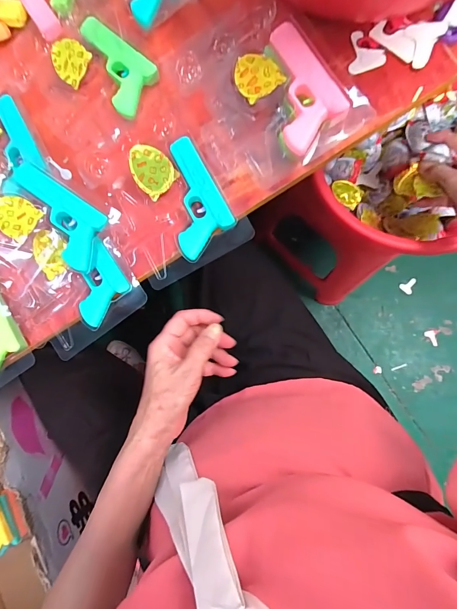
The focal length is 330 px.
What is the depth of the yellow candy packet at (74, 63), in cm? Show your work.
Edges: (78, 41), (59, 78)
Actual size ≈ 4.5 cm
Size in pixels = √((78 − 59)² + (78 − 41)²) = 42 px
Distance from the camera = focal length × actual size ÷ size in pixels = 330 × 4.5 ÷ 42 = 35.4 cm
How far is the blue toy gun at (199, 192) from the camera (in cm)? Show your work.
Edges: (176, 140), (226, 230)
Actual size ≈ 10.7 cm
Size in pixels = √((226 − 176)² + (230 − 140)²) = 103 px
Distance from the camera = focal length × actual size ÷ size in pixels = 330 × 10.7 ÷ 103 = 34.3 cm
